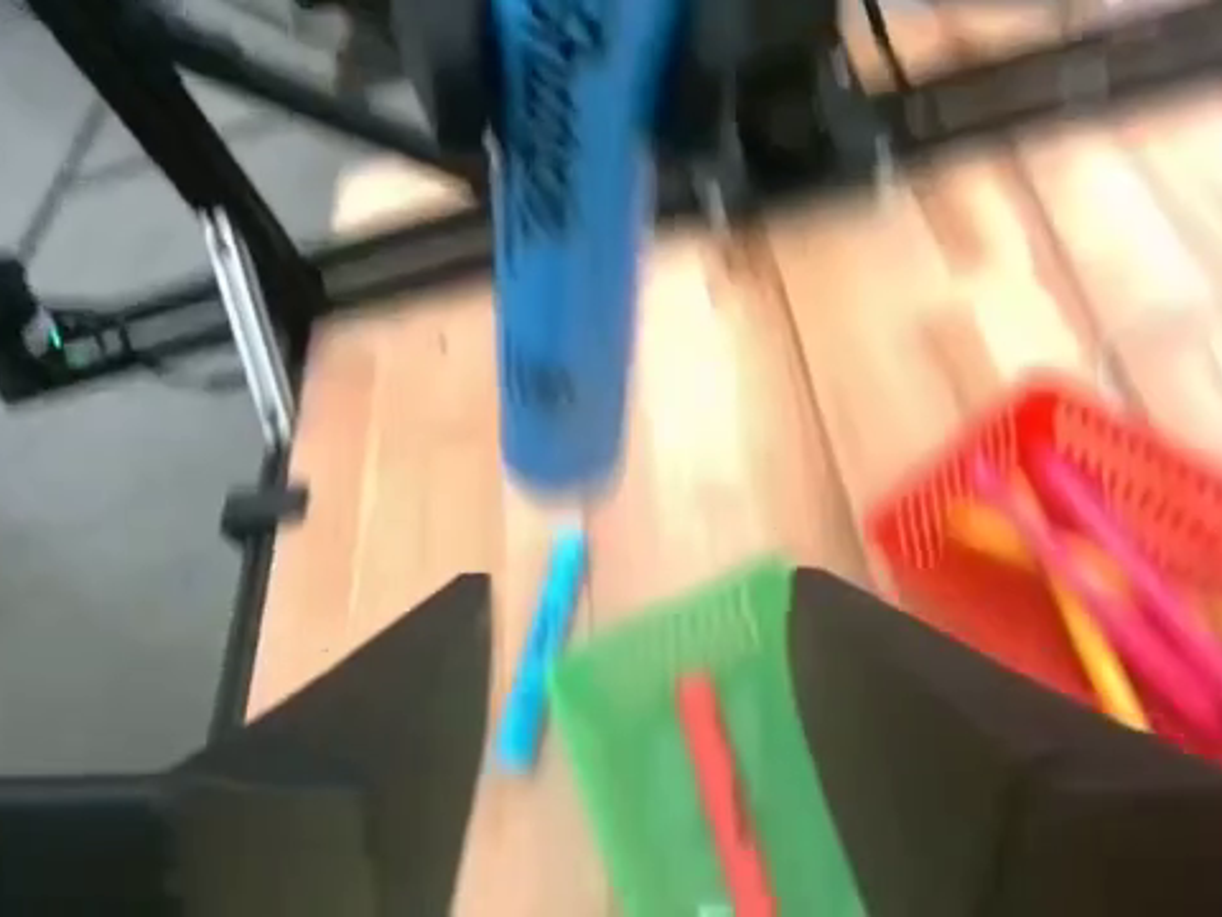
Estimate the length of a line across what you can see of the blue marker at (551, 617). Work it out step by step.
True span ≈ 12.4 cm
Endpoints: (509, 769), (575, 531)
Apparent span = √((575 − 509)² + (769 − 531)²) = 247 px
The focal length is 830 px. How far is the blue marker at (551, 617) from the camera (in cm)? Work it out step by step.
Distance from the camera = focal length × true span ÷ apparent span = 830 × 12.4 ÷ 247 = 41.7 cm
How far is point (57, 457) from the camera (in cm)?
204.4
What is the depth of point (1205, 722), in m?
0.31
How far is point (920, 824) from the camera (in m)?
0.07
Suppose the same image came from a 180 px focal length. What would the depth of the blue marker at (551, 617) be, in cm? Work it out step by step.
Distance from the camera = focal length × true span ÷ apparent span = 180 × 12.4 ÷ 247 = 9.0 cm
